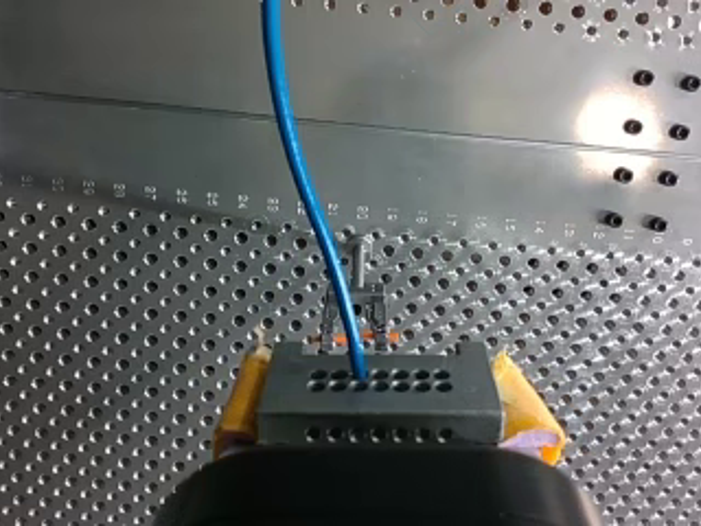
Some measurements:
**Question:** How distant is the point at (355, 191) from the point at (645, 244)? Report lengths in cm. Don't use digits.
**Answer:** Twenty centimetres.

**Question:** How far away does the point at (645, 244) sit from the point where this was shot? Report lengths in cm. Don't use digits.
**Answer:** Forty-four centimetres.

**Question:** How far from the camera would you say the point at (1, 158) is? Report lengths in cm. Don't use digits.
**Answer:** Forty-three centimetres.

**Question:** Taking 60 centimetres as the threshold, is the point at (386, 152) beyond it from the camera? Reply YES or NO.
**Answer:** NO.

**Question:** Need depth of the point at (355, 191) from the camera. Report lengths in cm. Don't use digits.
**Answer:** Forty-four centimetres.

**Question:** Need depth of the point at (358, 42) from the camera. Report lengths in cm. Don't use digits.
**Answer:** Forty-one centimetres.

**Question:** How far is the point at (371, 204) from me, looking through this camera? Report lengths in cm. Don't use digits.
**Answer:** Forty-four centimetres.

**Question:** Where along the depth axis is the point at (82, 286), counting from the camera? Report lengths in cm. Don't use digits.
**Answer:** Forty-six centimetres.

